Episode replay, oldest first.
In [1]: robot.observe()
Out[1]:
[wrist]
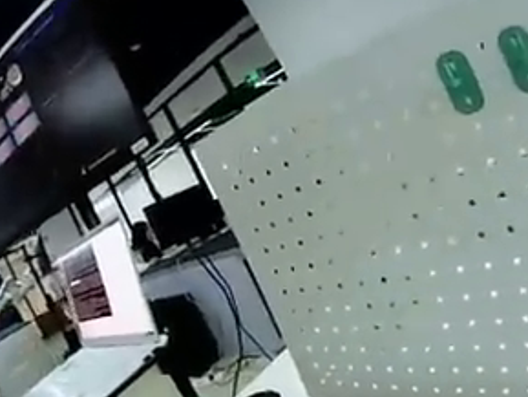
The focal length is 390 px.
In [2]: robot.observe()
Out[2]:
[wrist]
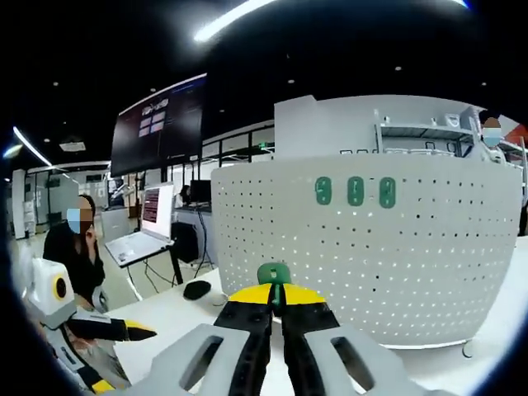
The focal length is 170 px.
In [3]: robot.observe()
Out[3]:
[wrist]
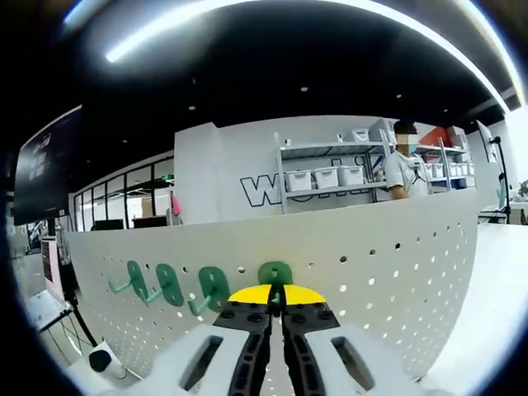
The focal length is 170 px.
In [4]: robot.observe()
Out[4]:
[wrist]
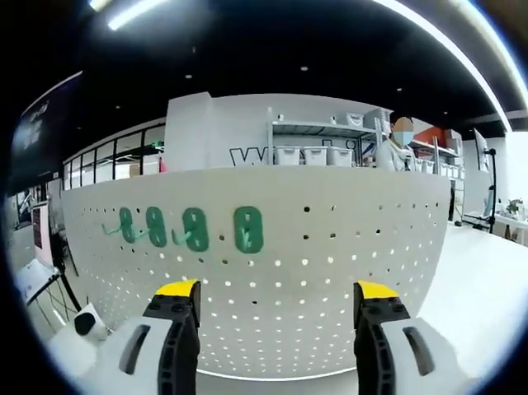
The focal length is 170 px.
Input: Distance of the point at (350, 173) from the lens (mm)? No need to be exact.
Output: Approx. 146 mm.
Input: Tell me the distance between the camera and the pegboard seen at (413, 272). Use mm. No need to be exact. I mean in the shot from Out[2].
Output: Approx. 195 mm.
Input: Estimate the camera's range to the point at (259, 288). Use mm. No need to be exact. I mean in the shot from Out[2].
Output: Approx. 94 mm.
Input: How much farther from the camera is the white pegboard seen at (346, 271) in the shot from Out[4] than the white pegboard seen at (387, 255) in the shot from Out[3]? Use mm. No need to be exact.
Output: 44 mm.
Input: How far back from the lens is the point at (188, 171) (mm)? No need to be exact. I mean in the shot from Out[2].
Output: Approx. 4778 mm.
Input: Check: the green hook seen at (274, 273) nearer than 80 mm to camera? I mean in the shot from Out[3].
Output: No.
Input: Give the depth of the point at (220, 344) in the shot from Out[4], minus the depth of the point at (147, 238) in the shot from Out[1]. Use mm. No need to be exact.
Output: -3113 mm.
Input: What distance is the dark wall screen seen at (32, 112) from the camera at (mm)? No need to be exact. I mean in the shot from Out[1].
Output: Approx. 596 mm.
